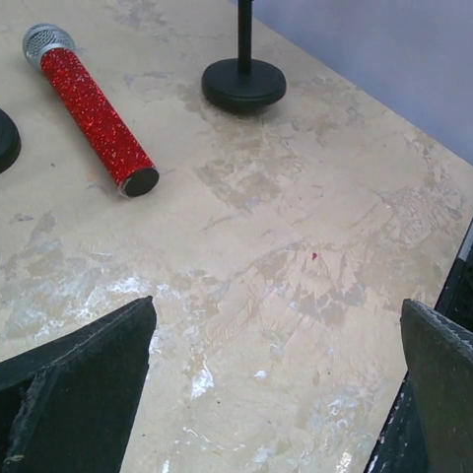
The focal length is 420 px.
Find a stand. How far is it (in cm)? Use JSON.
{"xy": [242, 83], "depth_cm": 52.4}
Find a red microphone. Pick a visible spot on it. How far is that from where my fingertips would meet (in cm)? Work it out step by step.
Where the fingertips would meet: pixel (277, 309), depth ≈ 14.8 cm
Red microphone: pixel (48, 41), depth ≈ 43.6 cm
Ahead = object depth - fingertip depth = 43.6 - 14.8 = 28.8 cm
Right of the fingertips ≈ -25.4 cm
Down from the fingertips ≈ -23.1 cm
Total distance = √(ahead² + right² + down²) = √(28.8² + (-25.4)² + (-23.1)²) = 44.8 cm
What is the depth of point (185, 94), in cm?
53.8
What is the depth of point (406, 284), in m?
0.47
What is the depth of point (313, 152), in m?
0.56
